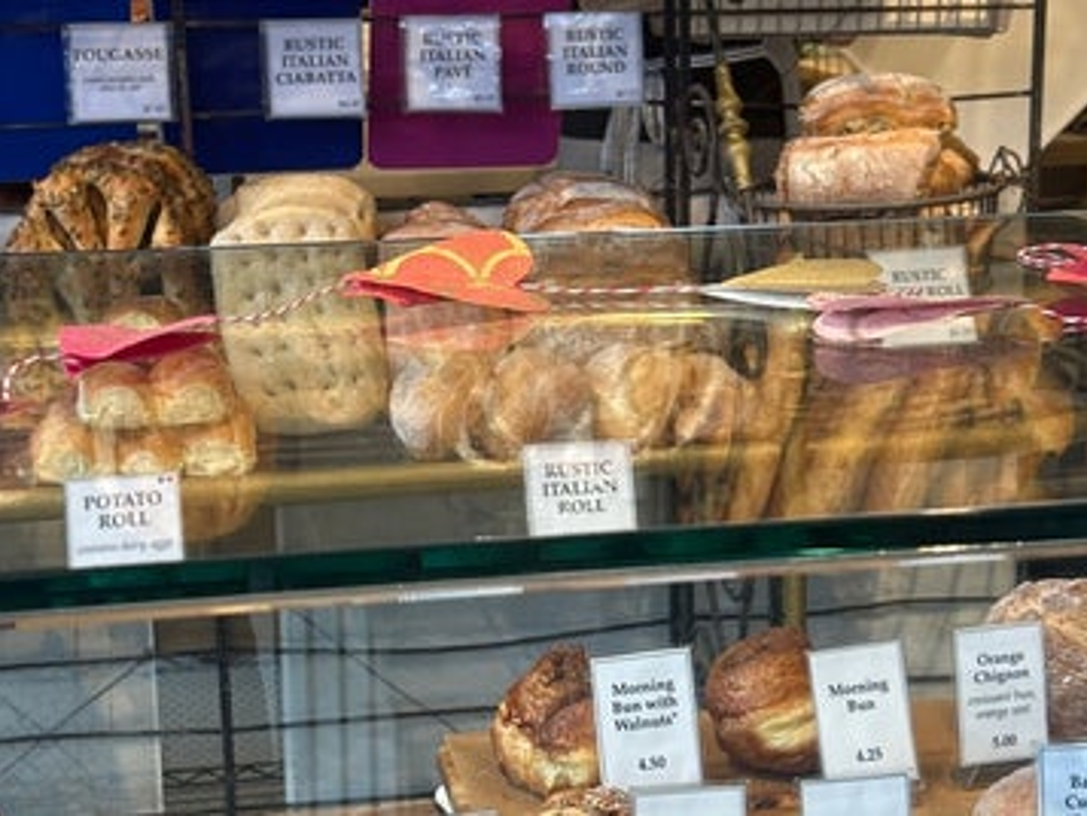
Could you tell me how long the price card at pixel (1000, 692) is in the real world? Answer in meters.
0.08
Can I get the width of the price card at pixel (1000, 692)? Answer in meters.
0.05
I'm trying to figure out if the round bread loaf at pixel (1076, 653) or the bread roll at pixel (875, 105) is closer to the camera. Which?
round bread loaf
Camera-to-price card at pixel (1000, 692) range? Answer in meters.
1.75
